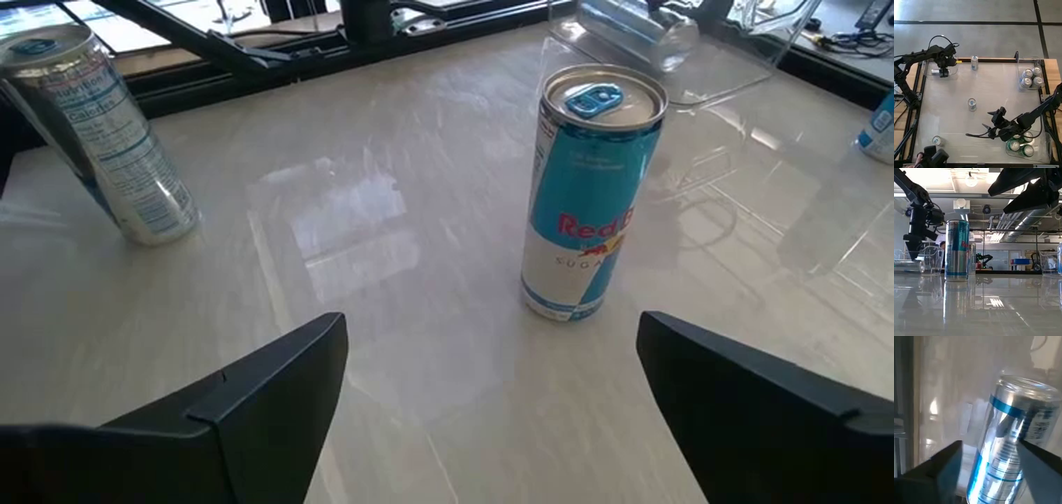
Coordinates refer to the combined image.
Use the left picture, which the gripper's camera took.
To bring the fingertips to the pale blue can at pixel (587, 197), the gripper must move 4.7 cm right, 0.8 cm up and 9.9 cm forward.
